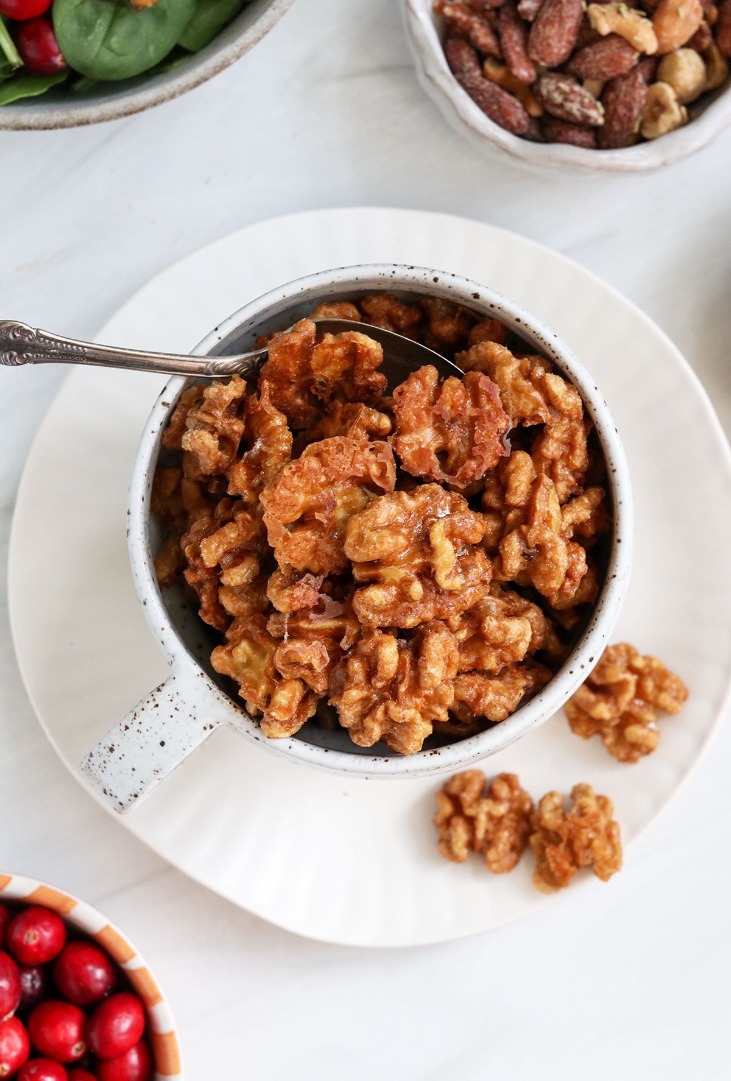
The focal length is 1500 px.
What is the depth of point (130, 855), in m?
0.426
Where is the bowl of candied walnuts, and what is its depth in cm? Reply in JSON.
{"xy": [372, 537], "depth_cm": 31.4}
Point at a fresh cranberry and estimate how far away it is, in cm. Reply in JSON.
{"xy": [116, 1025], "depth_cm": 39.9}
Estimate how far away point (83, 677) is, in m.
0.399
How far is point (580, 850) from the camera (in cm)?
39.8
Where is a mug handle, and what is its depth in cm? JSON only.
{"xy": [155, 738], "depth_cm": 32.8}
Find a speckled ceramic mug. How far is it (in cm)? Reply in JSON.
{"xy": [189, 635], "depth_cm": 35.3}
